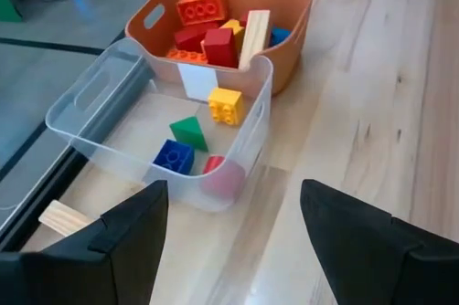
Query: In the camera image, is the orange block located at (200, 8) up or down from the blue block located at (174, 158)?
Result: up
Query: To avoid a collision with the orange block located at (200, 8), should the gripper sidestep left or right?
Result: right
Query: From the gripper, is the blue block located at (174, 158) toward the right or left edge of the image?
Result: left
